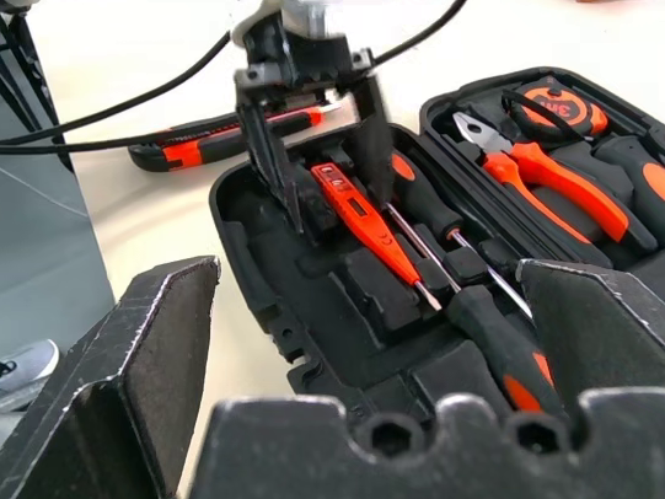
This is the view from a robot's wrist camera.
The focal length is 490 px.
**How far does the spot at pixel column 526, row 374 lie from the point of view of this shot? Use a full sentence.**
From the viewpoint of this photo, the spot at pixel column 526, row 374 is 210mm away.

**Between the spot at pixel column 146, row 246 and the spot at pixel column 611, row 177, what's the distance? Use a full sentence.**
The spot at pixel column 146, row 246 and the spot at pixel column 611, row 177 sit about 277mm from each other.

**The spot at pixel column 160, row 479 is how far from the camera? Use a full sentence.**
The distance from the camera to the spot at pixel column 160, row 479 is 66mm.

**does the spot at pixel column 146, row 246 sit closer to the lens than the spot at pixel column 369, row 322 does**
nope

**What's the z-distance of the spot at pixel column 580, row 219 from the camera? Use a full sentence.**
Relative to the camera, the spot at pixel column 580, row 219 sits at a depth of 274mm.

